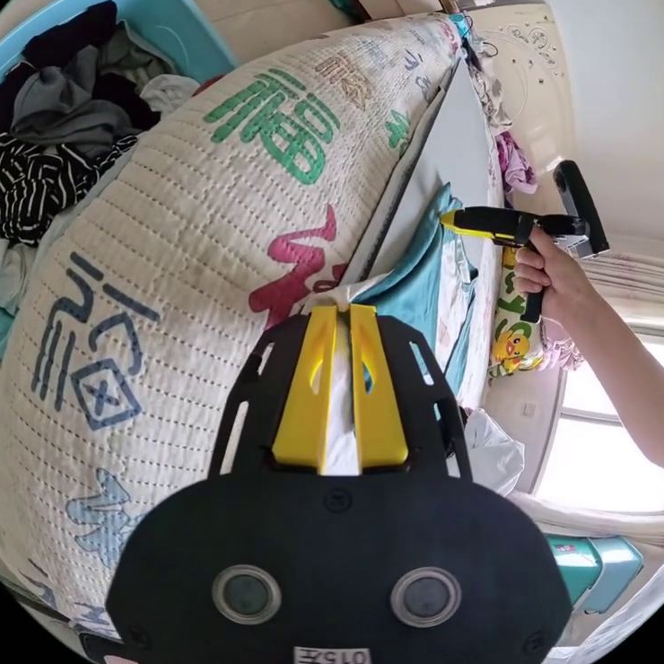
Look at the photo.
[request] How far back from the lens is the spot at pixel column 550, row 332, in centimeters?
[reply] roughly 98.5 centimeters
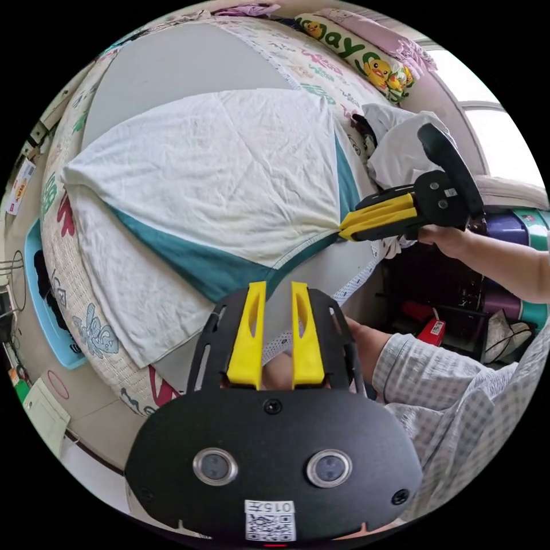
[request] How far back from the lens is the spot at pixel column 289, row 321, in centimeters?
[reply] roughly 23.5 centimeters
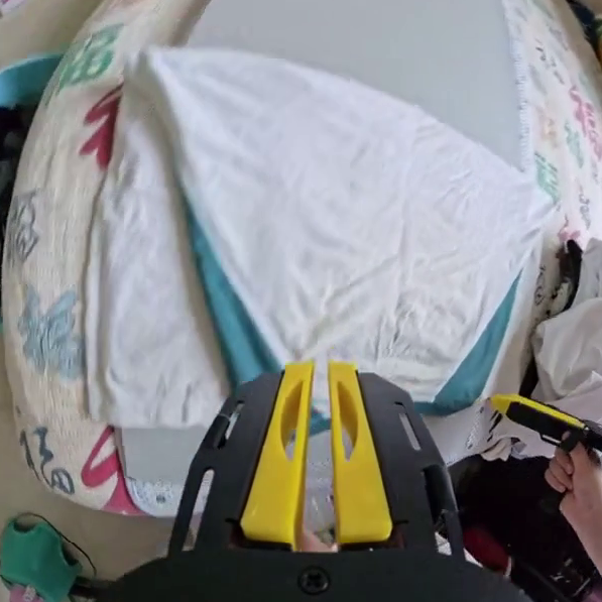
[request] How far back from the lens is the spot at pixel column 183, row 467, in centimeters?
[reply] roughly 22.2 centimeters
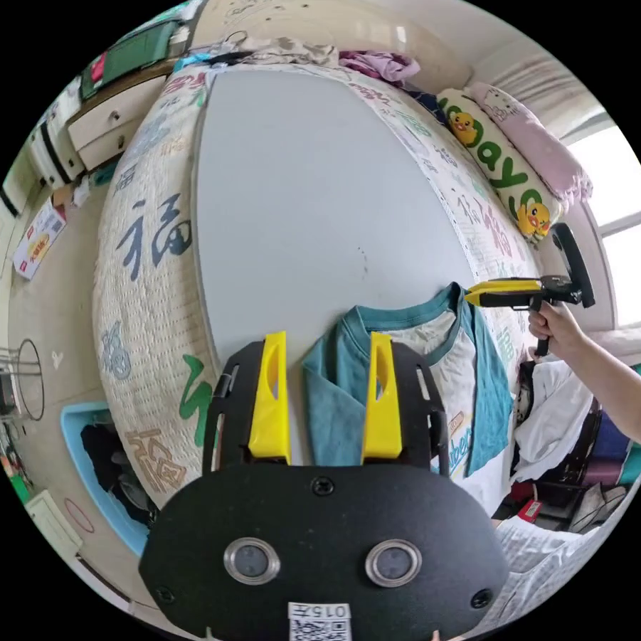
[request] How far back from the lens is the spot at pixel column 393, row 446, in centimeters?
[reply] roughly 5.8 centimeters
